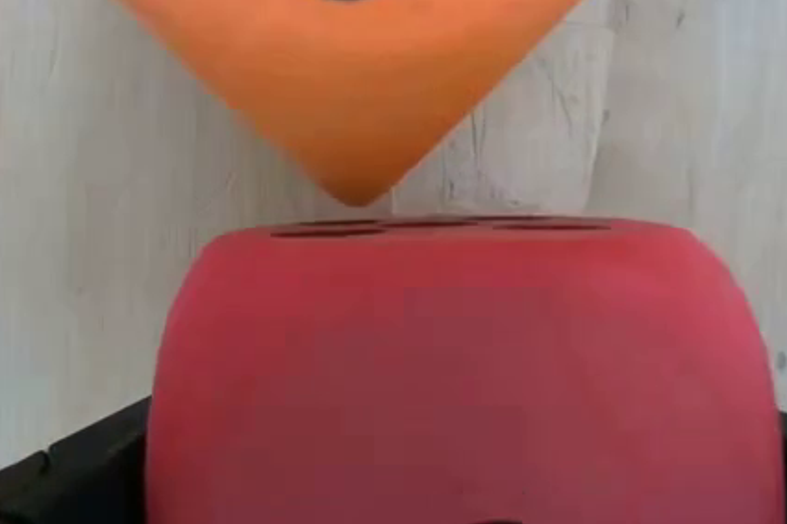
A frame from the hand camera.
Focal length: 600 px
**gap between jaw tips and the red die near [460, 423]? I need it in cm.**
The red die near [460, 423] is 4 cm away.

